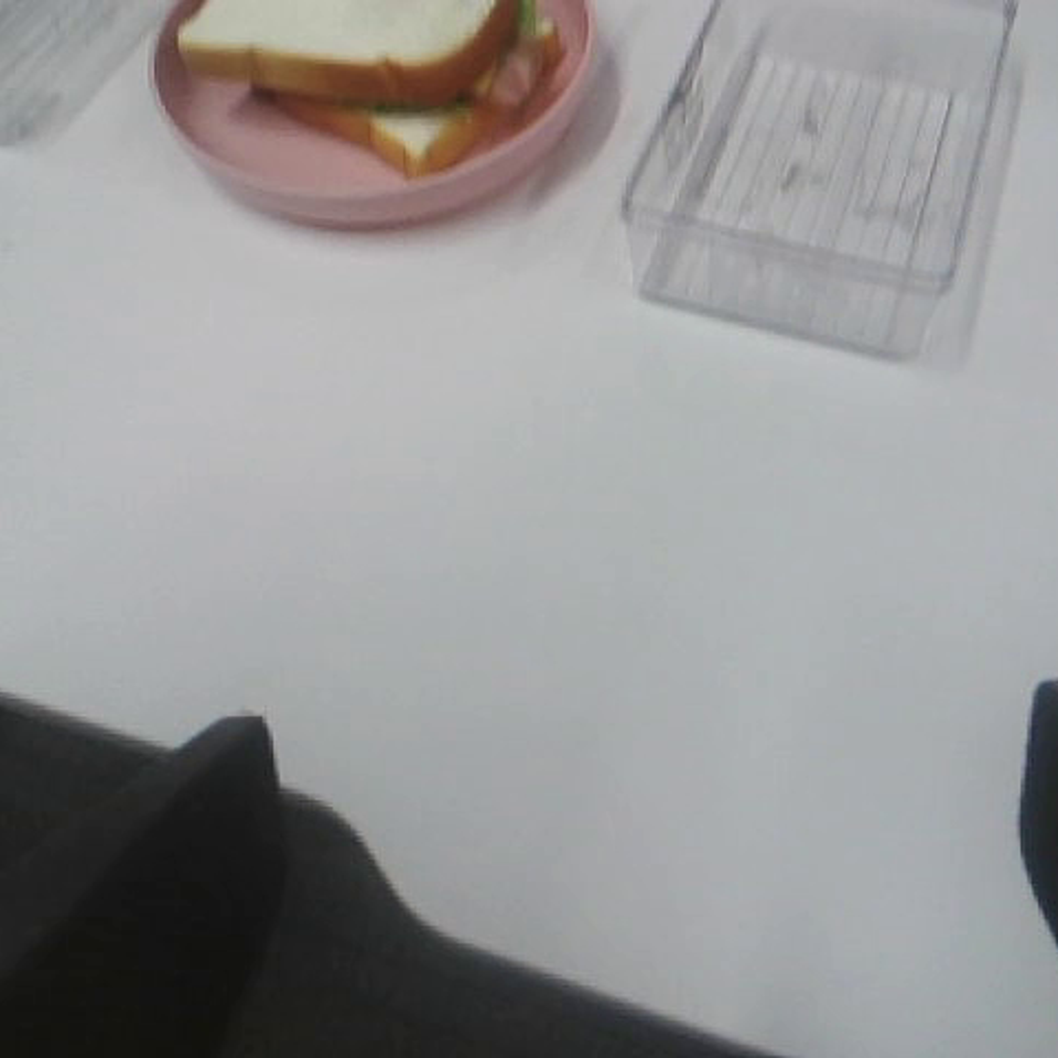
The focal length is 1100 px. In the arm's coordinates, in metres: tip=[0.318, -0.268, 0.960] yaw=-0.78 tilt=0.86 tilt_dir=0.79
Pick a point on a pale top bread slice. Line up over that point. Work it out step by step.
Pale top bread slice: at (415, 54)
Going straight down, the gripper lands at: (615, 974)
Gap right in the image ≈ -0.083 m
Gap up in the image ≈ 0.357 m
Image right, in the arm's axes = (cos(yaw), sin(yaw)) = (cos(-0.78), sin(-0.78)) = (0.711, -0.703)
Image up, in the arm's axes = (-sin(yaw), cos(yaw)) = (0.703, 0.711)
Move = gap right × image right + gap up × image up = -0.083 × (0.711, -0.703) + 0.357 × (0.703, 0.711) = (0.192, 0.312) m
New position = tip + move = (0.318, -0.268) + (0.192, 0.312) = (0.510, 0.044) m
Distance to move = √(0.192² + 0.312²) = 0.366 m
Lined up before the move (within 0.02 m)? 0.366 ≥ 0.02, so no
